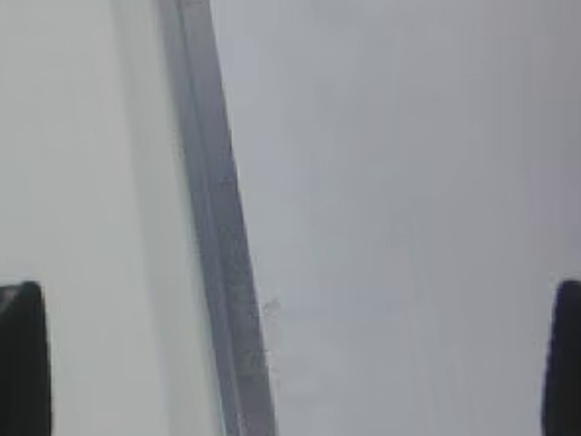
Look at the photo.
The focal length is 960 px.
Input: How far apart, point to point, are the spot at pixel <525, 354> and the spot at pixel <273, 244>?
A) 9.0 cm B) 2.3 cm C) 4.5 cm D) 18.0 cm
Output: A
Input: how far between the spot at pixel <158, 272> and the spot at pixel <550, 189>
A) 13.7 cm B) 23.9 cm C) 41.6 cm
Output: A
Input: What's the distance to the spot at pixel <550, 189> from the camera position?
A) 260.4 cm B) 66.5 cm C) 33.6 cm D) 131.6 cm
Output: C
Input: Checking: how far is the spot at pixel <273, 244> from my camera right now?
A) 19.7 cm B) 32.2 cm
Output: B
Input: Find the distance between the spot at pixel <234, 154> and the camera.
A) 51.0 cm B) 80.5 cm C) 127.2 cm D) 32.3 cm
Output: D
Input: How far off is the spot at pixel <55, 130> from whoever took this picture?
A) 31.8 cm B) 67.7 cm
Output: A
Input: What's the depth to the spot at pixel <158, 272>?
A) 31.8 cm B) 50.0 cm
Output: A
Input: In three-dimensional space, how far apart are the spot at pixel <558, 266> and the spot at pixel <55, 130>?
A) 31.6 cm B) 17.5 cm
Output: B
